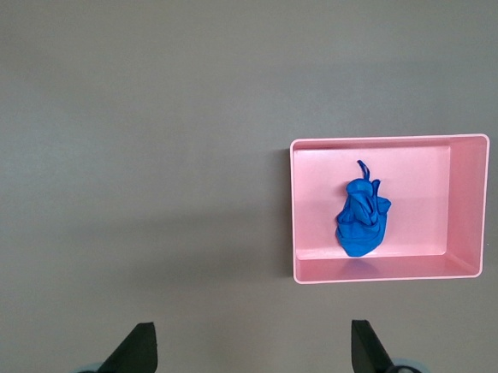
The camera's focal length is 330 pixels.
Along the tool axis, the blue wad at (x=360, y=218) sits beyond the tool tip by 41.7 cm.
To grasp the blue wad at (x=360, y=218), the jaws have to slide right.
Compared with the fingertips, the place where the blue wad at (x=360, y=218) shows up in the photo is higher.
